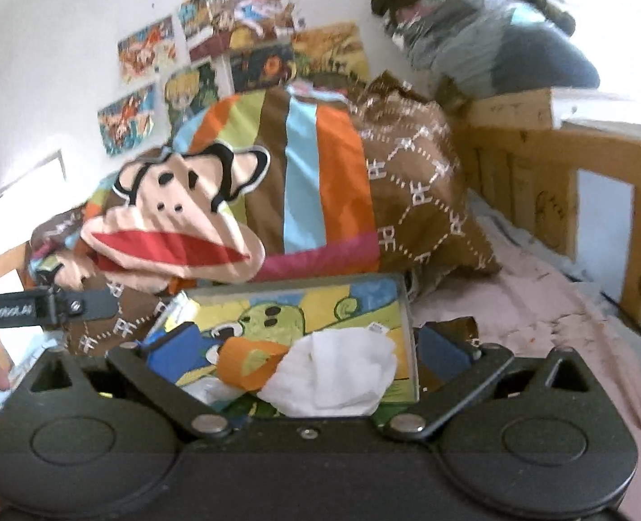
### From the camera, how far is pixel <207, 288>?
53.3 centimetres.

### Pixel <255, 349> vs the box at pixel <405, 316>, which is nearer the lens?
Pixel <255, 349>.

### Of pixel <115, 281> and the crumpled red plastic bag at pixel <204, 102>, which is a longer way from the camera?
This photo doesn't show any crumpled red plastic bag.

